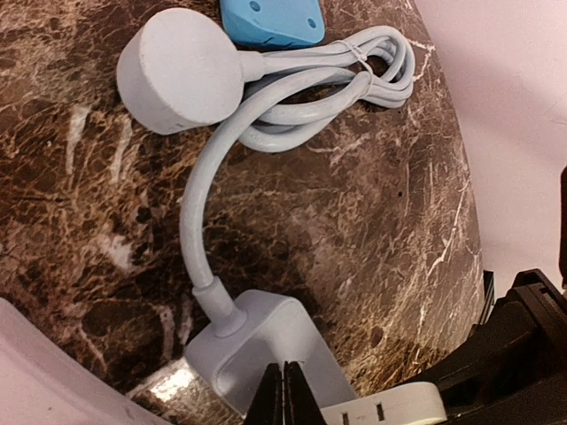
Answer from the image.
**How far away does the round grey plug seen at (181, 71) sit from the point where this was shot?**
approx. 0.069 m

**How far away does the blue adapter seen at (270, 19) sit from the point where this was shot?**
approx. 0.114 m

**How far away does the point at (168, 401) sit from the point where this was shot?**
approx. 0.097 m

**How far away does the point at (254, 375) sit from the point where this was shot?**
approx. 0.091 m

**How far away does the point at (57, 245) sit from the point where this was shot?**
approx. 0.078 m

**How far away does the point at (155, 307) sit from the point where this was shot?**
approx. 0.098 m

